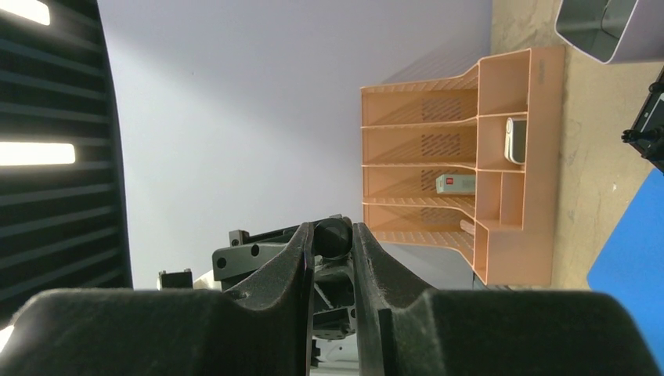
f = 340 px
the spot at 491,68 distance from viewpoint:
48.6cm
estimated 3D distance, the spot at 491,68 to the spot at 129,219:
93.2cm
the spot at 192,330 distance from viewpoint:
3.1cm
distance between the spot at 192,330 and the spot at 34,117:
286.2cm
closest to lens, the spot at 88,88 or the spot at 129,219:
the spot at 129,219
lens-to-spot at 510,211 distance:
49.1cm
